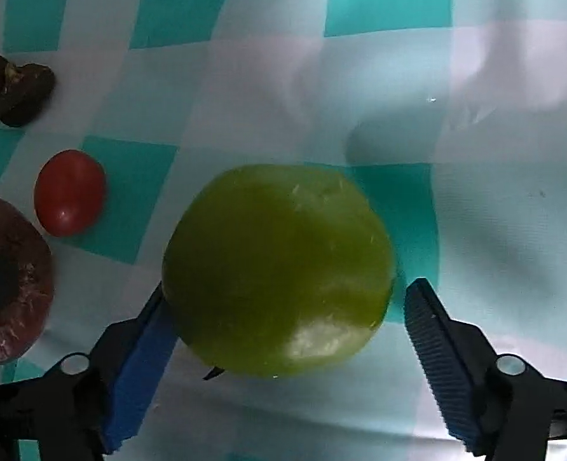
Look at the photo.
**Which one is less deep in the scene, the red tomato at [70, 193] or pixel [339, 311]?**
Of the two, the red tomato at [70, 193] and pixel [339, 311], the one nearest the camera is pixel [339, 311].

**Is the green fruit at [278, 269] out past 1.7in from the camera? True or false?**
true

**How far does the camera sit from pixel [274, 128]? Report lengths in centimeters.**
Seen from the camera, pixel [274, 128] lies at a depth of 16cm.

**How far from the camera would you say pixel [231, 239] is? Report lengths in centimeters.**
In this image, the depth of pixel [231, 239] is roughly 9cm.

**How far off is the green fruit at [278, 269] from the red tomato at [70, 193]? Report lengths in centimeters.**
From the red tomato at [70, 193] to the green fruit at [278, 269] it is 10cm.

